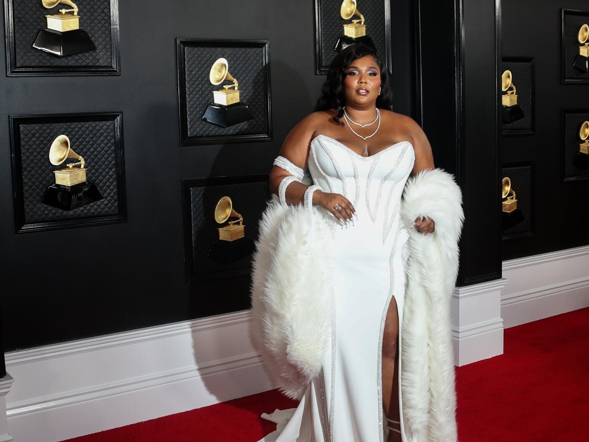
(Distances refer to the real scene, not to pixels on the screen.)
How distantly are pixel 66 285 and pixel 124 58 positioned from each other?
3.92ft

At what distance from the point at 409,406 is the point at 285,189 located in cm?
109

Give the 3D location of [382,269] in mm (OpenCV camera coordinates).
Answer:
(381, 209, 3310)

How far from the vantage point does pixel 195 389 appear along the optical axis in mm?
4288

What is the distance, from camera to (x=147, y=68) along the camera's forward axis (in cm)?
402

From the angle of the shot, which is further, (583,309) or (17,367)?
(583,309)

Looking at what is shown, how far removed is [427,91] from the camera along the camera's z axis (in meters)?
4.99

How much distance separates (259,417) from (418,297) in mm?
1304

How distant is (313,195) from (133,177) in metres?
1.24

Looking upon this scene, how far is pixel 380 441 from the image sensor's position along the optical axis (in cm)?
329

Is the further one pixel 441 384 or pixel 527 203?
pixel 527 203

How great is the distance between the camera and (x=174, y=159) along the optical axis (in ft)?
13.6

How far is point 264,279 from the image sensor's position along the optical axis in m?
3.38

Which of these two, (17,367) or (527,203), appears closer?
(17,367)

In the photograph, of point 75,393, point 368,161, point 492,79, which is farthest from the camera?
point 492,79

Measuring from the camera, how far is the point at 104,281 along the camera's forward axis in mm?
3997

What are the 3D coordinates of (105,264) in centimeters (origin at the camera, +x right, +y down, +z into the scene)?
(-98, 22, 399)

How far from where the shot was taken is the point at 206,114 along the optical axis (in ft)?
13.8

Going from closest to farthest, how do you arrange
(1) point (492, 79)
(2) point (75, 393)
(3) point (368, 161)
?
(3) point (368, 161) < (2) point (75, 393) < (1) point (492, 79)

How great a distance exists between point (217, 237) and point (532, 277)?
8.91 ft

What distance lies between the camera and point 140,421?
4.10 m

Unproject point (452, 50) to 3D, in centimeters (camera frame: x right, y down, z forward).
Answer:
(98, -106, 476)

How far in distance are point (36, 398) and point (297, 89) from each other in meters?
2.22
